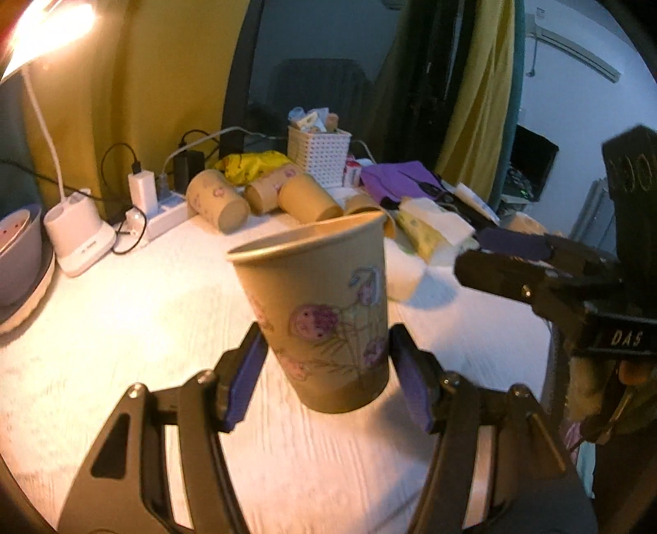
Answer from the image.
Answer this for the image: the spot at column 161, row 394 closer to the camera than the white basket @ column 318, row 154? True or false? true
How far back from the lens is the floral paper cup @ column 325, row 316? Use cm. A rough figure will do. 8
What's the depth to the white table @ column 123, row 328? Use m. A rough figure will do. 0.18
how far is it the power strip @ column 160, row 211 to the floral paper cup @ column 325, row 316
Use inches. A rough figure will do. 13
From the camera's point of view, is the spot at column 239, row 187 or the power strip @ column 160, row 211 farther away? spot at column 239, row 187
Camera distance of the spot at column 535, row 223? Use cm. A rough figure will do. 39
